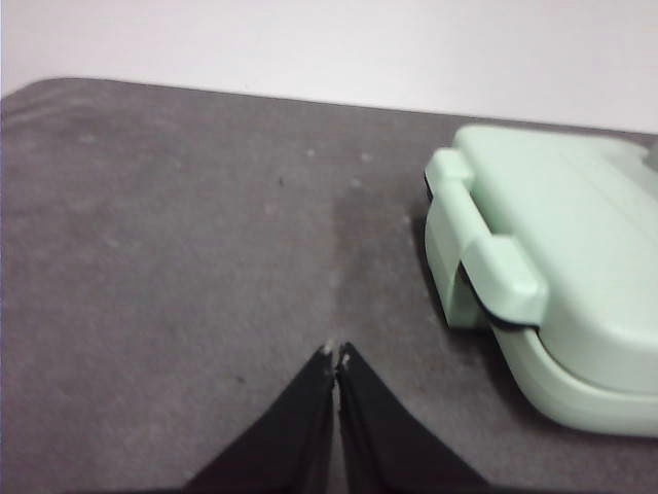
Prompt: I'd like the distance from the camera to the point at (256, 259).
Response: 345 mm.

Prompt: I'd like the distance from the camera to the point at (268, 118).
Response: 600 mm.

Prompt: I'd like the distance from the camera to the point at (90, 18).
Response: 611 mm.

Prompt: I'd like the distance from the camera to the point at (200, 49).
Response: 641 mm.

Prompt: I'd like the distance from the camera to the point at (67, 241).
Response: 339 mm.

Prompt: I'd like the distance from the camera to the point at (131, 67).
Response: 649 mm.

